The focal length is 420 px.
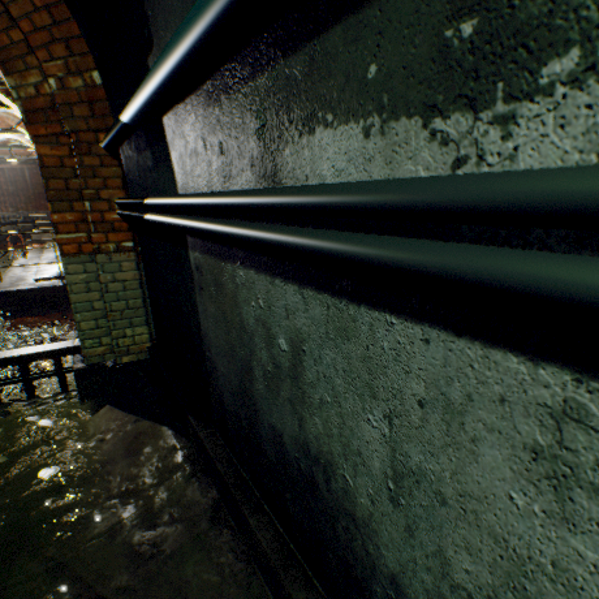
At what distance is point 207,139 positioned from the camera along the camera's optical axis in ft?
5.84

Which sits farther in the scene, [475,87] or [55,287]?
[55,287]

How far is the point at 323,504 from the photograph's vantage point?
1359 mm

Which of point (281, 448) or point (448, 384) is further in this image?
point (281, 448)

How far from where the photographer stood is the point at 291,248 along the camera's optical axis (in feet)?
3.33

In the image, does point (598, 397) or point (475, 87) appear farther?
point (475, 87)

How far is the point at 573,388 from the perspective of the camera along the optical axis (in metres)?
0.55

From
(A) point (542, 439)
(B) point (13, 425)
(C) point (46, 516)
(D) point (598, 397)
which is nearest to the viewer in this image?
(D) point (598, 397)

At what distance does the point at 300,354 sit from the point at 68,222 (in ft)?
11.6

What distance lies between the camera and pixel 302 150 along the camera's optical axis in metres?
1.12

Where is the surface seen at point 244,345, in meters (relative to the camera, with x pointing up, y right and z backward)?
(-0.21, -0.24, -1.85)

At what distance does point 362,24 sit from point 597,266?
2.15 ft

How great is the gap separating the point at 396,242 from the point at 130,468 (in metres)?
3.01

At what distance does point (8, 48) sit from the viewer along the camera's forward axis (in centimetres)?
365

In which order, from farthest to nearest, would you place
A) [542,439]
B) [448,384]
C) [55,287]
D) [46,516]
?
[55,287]
[46,516]
[448,384]
[542,439]

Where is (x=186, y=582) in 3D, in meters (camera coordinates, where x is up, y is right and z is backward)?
(-1.40, -0.56, -1.95)

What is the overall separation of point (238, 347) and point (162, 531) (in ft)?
4.26

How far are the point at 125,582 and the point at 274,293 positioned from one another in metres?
1.86

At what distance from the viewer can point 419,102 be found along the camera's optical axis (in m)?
0.74

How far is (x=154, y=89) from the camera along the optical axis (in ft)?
6.15

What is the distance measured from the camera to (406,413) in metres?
0.89

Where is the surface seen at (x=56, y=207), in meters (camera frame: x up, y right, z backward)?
(0.80, -2.18, -3.98)

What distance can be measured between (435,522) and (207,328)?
69.8 inches
